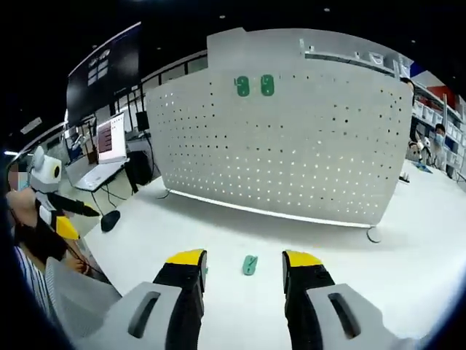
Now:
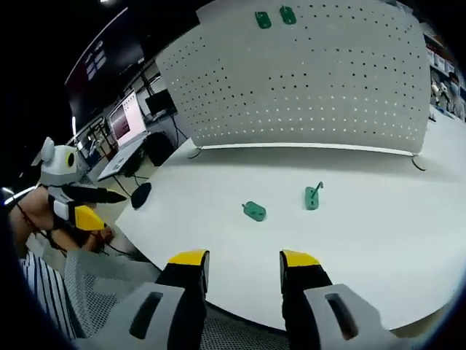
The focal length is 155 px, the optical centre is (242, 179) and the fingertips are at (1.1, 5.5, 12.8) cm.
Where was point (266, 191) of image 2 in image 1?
[219, 251]
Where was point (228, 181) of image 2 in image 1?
[185, 233]
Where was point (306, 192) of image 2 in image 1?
[245, 260]
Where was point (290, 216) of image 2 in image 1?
[234, 278]
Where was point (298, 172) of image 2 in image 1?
[251, 239]
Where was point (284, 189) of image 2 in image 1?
[230, 253]
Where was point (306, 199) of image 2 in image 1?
[244, 266]
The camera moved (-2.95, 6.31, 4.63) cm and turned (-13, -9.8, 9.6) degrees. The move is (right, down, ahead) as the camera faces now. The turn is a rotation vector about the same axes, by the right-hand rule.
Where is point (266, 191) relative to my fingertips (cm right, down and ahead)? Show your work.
In image 1: (219, 251)
Lens distortion: too large to triangulate
Estimated depth: about 29.2 cm
Right of the camera: about 4.7 cm
Down from the camera: about 2.3 cm
Offset = (right, down, depth) - fingertips = (4.7, 2.3, 29.2) - (1.1, 5.5, 12.8) = (3.6, -3.2, 16.4) cm
Between the fingers? no
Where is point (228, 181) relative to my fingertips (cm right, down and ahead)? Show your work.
In image 1: (185, 233)
Lens distortion: too large to triangulate
Estimated depth: about 35.0 cm
Right of the camera: about -3.0 cm
Down from the camera: about 0.5 cm
Offset = (right, down, depth) - fingertips = (-3.0, 0.5, 35.0) - (1.1, 5.5, 12.8) = (-4.1, -5.0, 22.2) cm
Between the fingers? no
